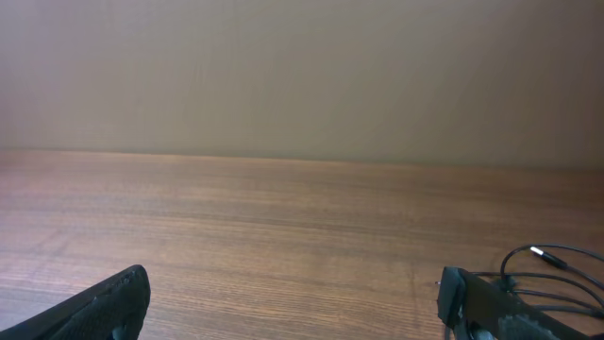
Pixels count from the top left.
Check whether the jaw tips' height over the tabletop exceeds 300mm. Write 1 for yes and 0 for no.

0

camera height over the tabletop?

261mm

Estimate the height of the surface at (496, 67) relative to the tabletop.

186mm

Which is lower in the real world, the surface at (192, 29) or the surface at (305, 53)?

the surface at (305, 53)

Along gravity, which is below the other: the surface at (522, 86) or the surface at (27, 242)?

the surface at (27, 242)

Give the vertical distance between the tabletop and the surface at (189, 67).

186mm

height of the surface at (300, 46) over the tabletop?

222mm

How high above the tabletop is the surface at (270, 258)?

0mm

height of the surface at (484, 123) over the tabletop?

83mm

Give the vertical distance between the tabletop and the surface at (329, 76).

168mm

